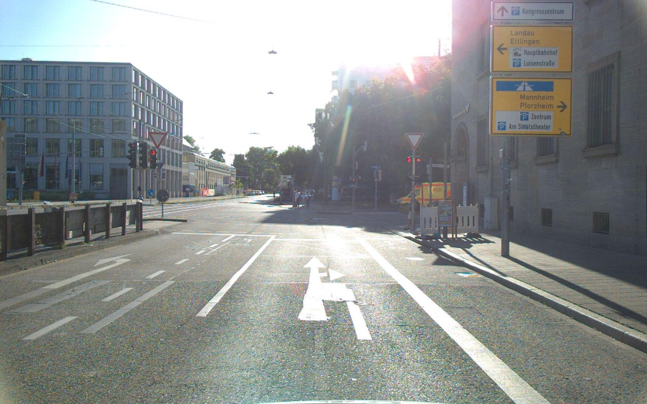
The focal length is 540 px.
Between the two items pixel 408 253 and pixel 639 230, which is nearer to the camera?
pixel 639 230

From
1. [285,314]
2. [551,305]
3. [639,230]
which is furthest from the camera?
[639,230]

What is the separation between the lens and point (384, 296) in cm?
833

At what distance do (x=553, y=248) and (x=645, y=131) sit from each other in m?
3.44

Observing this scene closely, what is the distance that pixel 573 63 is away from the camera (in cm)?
1321

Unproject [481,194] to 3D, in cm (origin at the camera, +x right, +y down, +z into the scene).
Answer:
(695, -19, 2469)

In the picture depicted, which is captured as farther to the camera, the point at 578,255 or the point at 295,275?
the point at 578,255

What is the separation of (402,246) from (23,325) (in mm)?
12431

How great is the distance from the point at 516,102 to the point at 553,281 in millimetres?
5323

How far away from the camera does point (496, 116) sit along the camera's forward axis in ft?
43.6

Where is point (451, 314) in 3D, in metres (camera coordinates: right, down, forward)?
(1.63, 1.46, 7.19)

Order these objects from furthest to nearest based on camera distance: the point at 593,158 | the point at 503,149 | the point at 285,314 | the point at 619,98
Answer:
the point at 503,149, the point at 593,158, the point at 619,98, the point at 285,314

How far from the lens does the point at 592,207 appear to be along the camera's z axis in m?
14.8

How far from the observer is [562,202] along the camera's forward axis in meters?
16.7

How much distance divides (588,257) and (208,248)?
9531 mm

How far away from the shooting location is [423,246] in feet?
56.1

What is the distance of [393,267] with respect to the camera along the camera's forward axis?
11.8 meters

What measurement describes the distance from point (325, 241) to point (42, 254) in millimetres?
8824

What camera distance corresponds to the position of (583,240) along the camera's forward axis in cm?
1530

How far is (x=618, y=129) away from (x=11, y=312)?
526 inches

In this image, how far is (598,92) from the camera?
14441mm

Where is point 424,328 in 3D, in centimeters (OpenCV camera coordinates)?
(114, 148, 648)

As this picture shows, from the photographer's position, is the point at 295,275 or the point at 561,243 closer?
the point at 295,275
